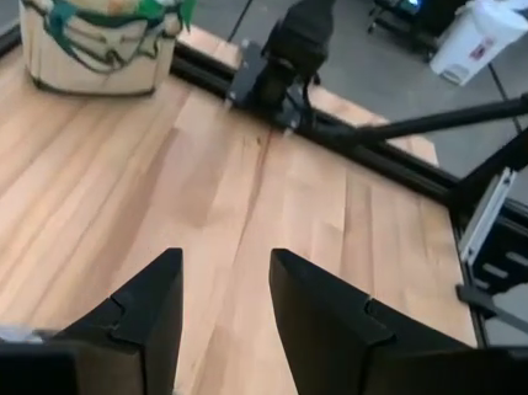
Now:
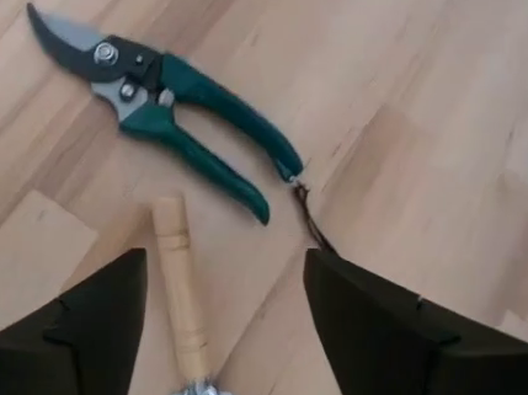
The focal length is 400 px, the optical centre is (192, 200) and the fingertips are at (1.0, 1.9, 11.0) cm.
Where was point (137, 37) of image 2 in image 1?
[52, 324]
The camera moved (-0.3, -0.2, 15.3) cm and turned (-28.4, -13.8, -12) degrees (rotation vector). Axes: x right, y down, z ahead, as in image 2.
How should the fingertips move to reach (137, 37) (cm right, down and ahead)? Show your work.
Match in image 1: (52, 324)
Lens distortion: small
Without the rotation = (52, 324) rotated by (28.4, 13.8, 12) degrees = (155, 100)
Shift in y = 100 - 37 = 63 px
Pixels from centre = 100 - 200 = -100 px
Depth = (focal length * move down - pixels from centre * move ahead) / shift = (400 * (-0.2) - (-100) * 15.3) / 63 = (-80 - (-1530)) / 63 = 1450 / 63 = 23.0 cm
Right of the camera = (x - centre x) * depth / focal length = (137 - 192) * 23.0 / 400 = -3.2 cm
Down from the camera = (y - centre y) * depth / focal length = (37 - 200) * 23.0 / 400 = -9.4 cm
From the fingertips = (right, down, depth) - fingertips = (-3.2, -9.4, 23.0) - (1.0, 1.9, 11.0) = (-4.2, -11.3, 12.0) cm
Would the fingertips close on that exact spot? no
